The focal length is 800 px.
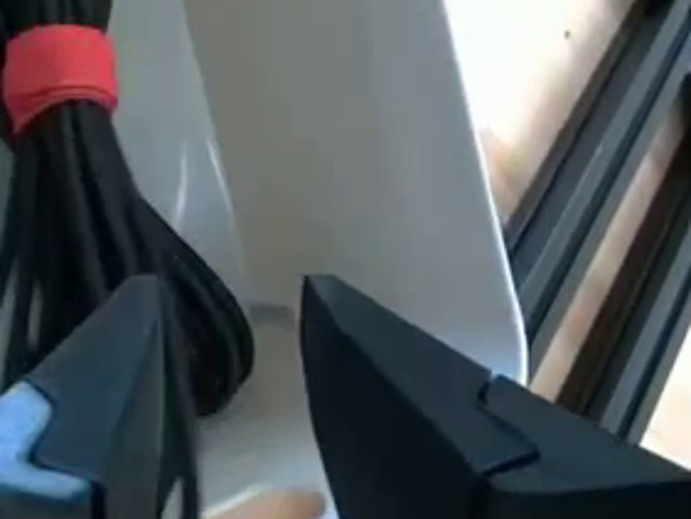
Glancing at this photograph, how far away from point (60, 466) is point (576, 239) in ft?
0.803

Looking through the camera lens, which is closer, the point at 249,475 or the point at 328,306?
the point at 328,306

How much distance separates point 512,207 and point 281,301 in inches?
4.23

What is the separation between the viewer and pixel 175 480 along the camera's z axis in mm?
161

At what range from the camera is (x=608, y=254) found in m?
0.305

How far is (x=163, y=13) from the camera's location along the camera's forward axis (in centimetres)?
20.0

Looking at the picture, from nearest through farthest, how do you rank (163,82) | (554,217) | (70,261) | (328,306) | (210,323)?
(328,306)
(70,261)
(210,323)
(163,82)
(554,217)

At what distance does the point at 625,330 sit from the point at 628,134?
2.67 inches

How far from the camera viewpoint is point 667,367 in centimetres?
30.5

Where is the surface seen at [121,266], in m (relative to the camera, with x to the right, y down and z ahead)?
(-0.044, 0.002, 0.155)

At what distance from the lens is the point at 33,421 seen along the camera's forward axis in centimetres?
6.4

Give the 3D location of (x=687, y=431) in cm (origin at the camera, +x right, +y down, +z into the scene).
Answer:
(12.1, 6.1, 32.9)

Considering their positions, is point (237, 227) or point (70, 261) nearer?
point (70, 261)

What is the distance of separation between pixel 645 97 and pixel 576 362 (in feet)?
0.319

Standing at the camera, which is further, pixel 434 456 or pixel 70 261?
pixel 70 261

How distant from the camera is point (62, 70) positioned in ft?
0.483

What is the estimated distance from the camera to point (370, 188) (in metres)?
0.176

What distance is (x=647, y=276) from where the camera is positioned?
30.9cm

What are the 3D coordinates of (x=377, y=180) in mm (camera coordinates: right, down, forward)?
(6, -17, 175)

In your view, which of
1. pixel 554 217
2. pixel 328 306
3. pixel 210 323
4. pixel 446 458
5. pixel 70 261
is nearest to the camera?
pixel 446 458

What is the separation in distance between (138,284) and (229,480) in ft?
0.341

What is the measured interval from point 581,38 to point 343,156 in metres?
0.166

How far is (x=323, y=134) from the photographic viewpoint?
18.3 centimetres
